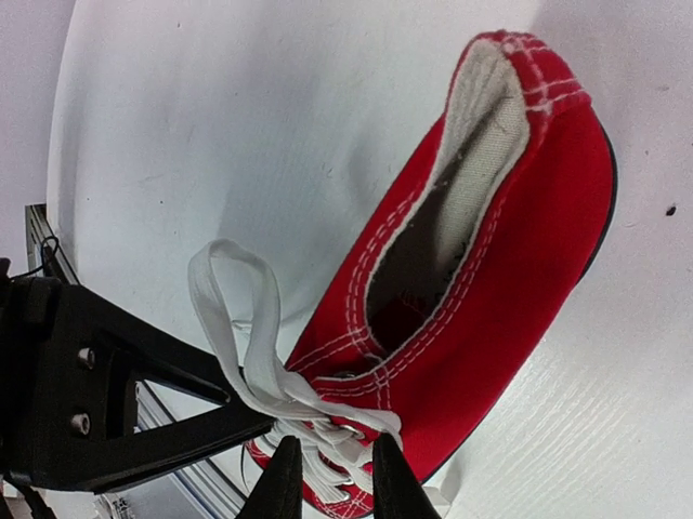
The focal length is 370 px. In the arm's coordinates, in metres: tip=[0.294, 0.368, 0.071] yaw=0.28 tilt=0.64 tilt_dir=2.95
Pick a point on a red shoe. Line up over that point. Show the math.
Red shoe: at (487, 229)
Spot straight below the gripper: (362, 431)
Offset right in the image ≈ 0.027 m
Offset up in the image ≈ 0.059 m
Image right, in the arm's axes = (cos(yaw), sin(yaw)) = (cos(0.28), sin(0.28)) = (0.961, 0.276)
Image up, in the arm's axes = (-sin(yaw), cos(yaw)) = (-0.276, 0.961)
Move = offset right × image right + offset up × image up = 0.027 × (0.961, 0.276) + 0.059 × (-0.276, 0.961) = (0.010, 0.064) m
New position = tip + move = (0.294, 0.368) + (0.010, 0.064) = (0.304, 0.432) m
Distance to move = √(0.010² + 0.064²) = 0.065 m
Lined up already (within 0.02 m)? 0.065 ≥ 0.02, so no
